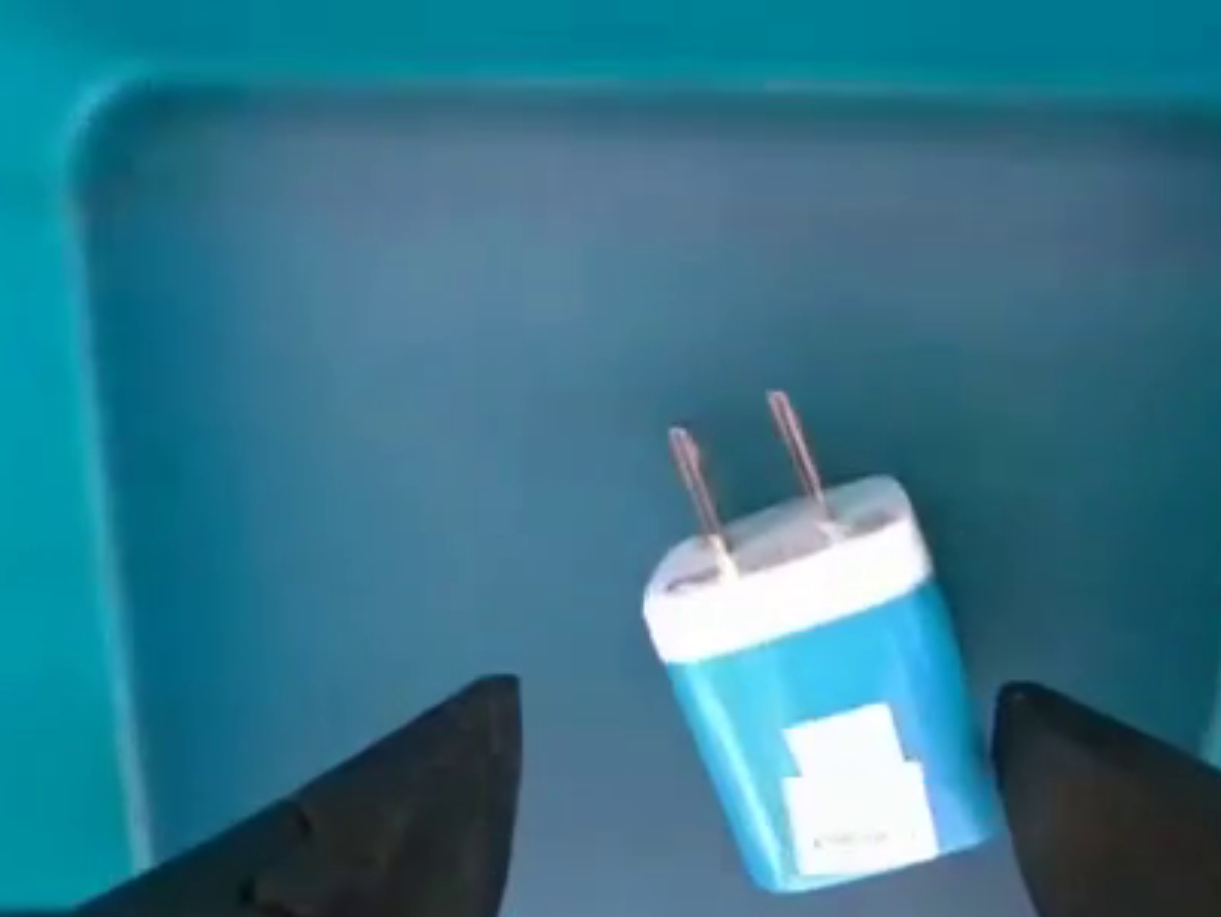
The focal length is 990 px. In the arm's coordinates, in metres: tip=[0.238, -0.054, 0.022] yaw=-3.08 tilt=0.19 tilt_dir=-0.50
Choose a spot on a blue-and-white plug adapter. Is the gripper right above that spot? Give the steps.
Blue-and-white plug adapter: at (806, 684)
Spot straight below the gripper: (764, 718)
Gap right in the picture ≈ 0.005 m
Gap up in the picture ≈ 0.009 m
Picture right, in the arm's axes = (cos(yaw), sin(yaw)) = (cos(-3.08), sin(-3.08)) = (-0.998, -0.062)
Picture up, in the arm's axes = (-sin(yaw), cos(yaw)) = (0.062, -0.998)
Move = gap right × picture right + gap up × picture up = 0.005 × (-0.998, -0.062) + 0.009 × (0.062, -0.998) = (-0.004, -0.009) m
Goal = tip + move = (0.238, -0.054) + (-0.004, -0.009) = (0.234, -0.063) m
Length of the move = √((-0.004)² + (-0.009)²) = 0.010 m
Lined up (within 0.02 m)? 0.010 < 0.02, so yes
